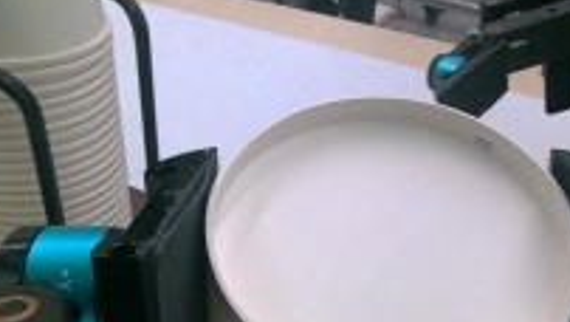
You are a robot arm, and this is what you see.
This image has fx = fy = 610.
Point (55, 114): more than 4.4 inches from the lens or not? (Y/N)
Y
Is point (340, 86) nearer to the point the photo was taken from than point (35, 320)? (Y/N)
N
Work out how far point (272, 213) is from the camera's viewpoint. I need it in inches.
It's roughly 3.7 inches from the lens.
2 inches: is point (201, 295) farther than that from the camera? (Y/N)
Y
